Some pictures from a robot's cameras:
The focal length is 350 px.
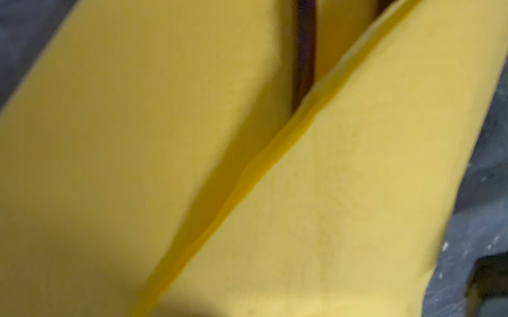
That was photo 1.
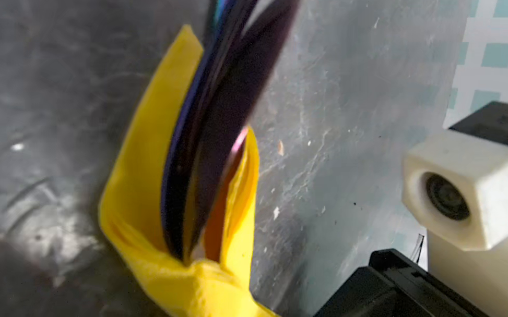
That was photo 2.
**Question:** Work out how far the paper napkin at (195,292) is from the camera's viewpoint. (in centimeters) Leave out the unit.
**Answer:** 7.8

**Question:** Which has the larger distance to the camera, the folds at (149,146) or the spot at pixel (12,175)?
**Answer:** folds at (149,146)

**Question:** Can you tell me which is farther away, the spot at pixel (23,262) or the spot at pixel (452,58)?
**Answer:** spot at pixel (452,58)

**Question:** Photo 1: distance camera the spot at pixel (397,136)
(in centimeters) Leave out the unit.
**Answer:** 8.2

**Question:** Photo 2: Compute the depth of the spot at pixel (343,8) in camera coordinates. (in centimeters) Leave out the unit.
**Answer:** 15.1

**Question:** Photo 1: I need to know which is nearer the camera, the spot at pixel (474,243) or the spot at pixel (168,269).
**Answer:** spot at pixel (168,269)

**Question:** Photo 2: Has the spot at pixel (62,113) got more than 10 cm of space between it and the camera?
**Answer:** No

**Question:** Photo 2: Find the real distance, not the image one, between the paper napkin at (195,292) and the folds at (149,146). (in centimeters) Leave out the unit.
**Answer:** 3.2

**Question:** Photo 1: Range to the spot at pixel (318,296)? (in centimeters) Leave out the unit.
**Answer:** 9.3

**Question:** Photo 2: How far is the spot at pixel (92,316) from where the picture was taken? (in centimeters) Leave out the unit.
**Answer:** 7.4

